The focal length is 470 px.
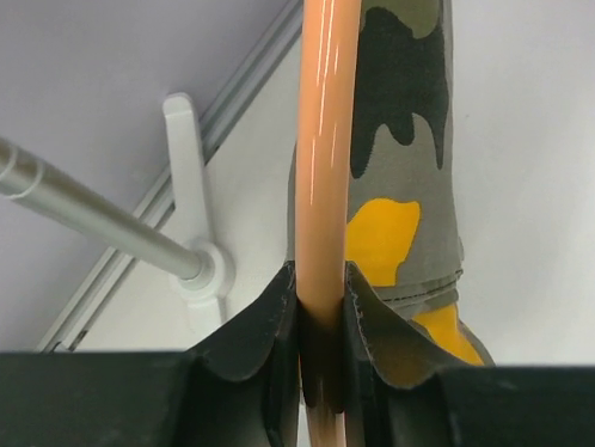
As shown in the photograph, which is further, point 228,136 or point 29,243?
point 228,136

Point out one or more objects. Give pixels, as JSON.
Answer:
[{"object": "orange hanger", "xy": [324, 130]}]

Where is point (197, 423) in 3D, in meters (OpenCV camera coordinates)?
(-0.009, 0.017, 0.041)

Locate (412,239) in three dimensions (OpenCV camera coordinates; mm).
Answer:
(43, 6, 171)

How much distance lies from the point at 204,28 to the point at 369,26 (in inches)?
13.46

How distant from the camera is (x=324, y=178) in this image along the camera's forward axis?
0.327ft

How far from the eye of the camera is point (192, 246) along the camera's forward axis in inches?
17.43

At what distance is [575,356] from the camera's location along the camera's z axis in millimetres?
384

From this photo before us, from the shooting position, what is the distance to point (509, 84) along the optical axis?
17.76 inches

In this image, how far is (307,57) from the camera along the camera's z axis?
0.095 meters

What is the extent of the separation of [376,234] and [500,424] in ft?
0.454

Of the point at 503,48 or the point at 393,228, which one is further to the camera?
the point at 503,48

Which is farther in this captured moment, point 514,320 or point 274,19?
point 274,19

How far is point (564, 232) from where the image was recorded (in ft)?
1.343

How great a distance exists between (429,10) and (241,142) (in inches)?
12.91

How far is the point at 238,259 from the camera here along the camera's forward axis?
45.4 centimetres

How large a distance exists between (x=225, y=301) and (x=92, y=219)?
0.650 feet

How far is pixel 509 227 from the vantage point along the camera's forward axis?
418 mm
